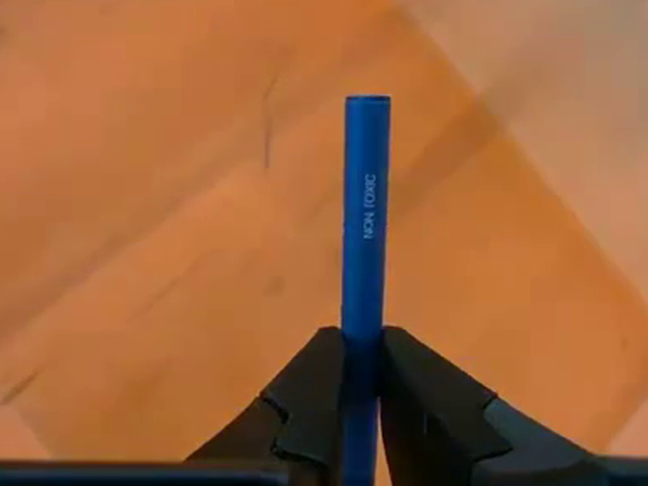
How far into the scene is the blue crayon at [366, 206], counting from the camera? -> About 3.7 in
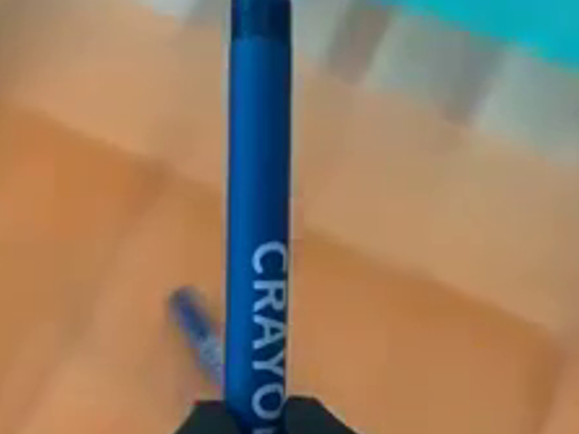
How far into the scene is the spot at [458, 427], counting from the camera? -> About 10.3 in
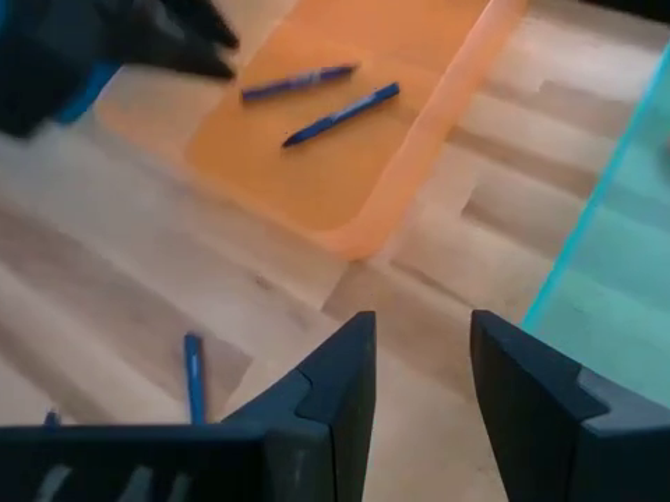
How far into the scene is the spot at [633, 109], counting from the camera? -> About 10.4 in
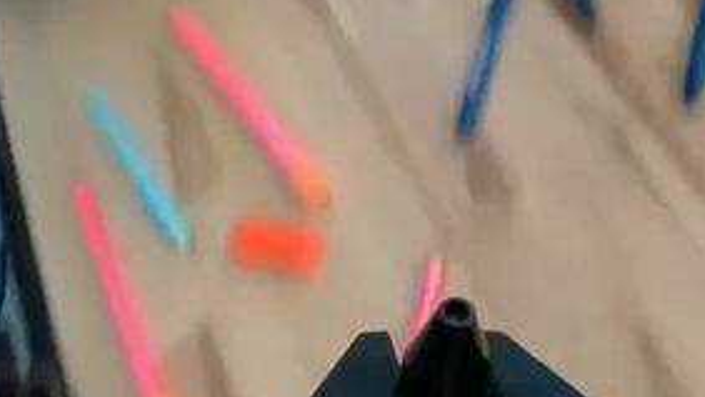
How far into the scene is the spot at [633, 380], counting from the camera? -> About 11.8 in
